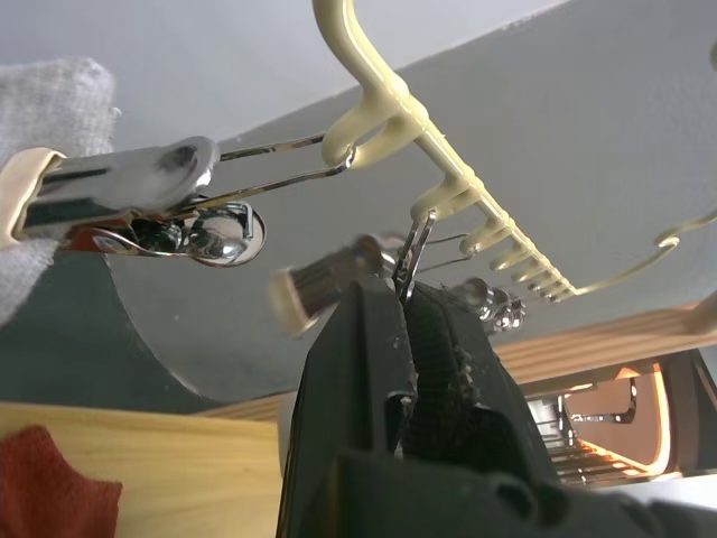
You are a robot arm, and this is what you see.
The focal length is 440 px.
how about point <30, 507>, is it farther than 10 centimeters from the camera Yep
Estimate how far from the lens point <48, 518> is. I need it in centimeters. I'd estimate 24.4 centimeters.
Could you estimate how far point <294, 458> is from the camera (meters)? Looks like 0.063 meters.
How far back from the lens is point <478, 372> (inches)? About 2.7 inches from the camera.
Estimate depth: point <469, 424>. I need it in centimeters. 6.5 centimeters.
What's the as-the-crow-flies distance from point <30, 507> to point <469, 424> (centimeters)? That's roughly 28.3 centimeters.
